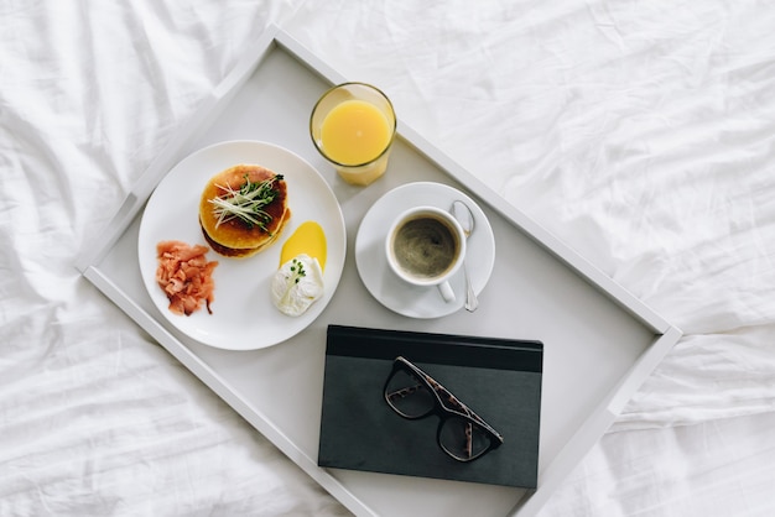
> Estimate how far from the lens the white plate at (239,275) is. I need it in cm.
roughly 99 centimeters
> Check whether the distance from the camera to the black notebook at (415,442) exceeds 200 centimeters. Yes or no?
no
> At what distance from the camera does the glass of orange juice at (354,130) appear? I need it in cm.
roughly 96 centimeters
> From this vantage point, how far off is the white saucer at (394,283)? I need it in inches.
roughly 38 inches
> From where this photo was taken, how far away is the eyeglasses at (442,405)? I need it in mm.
roughly 935 millimeters
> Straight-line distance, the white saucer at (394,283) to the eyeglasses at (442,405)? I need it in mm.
roughly 133 millimeters
